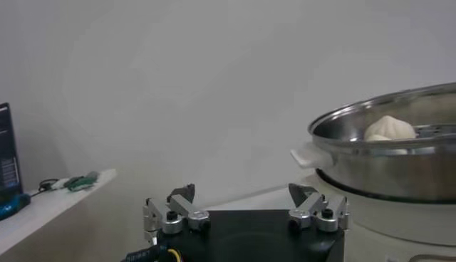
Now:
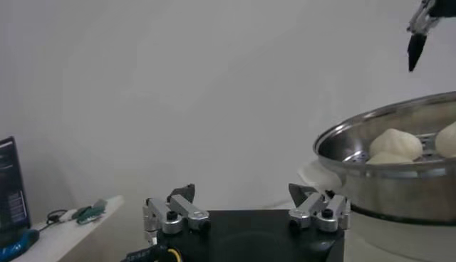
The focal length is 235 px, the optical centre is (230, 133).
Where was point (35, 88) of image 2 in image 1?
[33, 55]
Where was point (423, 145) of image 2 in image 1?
[417, 134]
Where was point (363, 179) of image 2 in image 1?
[354, 157]
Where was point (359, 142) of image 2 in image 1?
[355, 129]
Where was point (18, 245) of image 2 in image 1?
[9, 207]
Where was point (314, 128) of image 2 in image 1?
[311, 116]
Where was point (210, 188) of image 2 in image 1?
[204, 168]
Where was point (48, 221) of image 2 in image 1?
[40, 188]
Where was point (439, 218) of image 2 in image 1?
[424, 196]
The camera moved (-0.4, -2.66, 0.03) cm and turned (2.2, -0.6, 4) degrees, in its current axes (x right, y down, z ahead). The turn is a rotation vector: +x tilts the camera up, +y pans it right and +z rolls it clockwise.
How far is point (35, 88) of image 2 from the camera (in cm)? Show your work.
In image 1: (33, 55)
Lens distortion: small
With the camera's turn undone = (33, 55) rotated by (-2.2, 0.6, -4) degrees = (35, 79)
Shift in y = 79 - 88 = -9 px, too small to triangulate
Depth by eye: about 68.0 cm
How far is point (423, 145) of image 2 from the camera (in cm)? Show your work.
In image 1: (417, 134)
Lens distortion: small
With the camera's turn undone = (417, 134) rotated by (-2.2, 0.6, -4) degrees = (421, 130)
Shift in y = 130 - 145 = -15 px
Pixels from centre = 130 - 133 = -3 px
Depth = (focal length * move down - pixels from centre * move ahead) / shift = (235 * (-2.66) - (-3) * 0.03) / (-15) = (-625.1 - (-0.09)) / (-15) = -625.01 / (-15) = 41.7 cm
